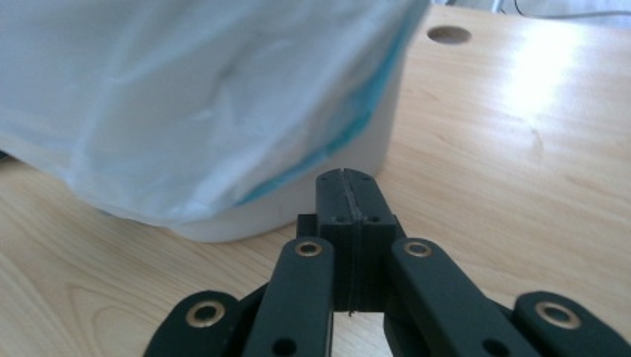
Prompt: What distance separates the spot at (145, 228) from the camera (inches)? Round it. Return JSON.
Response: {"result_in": 9}

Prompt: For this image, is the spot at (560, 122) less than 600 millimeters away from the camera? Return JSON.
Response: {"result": true}

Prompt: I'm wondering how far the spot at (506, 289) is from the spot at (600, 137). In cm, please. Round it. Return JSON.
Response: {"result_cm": 16}

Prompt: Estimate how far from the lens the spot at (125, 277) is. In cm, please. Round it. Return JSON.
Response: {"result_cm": 20}

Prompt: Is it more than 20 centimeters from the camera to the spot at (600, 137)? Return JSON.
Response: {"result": true}

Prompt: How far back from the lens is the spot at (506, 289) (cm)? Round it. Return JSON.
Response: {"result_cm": 18}

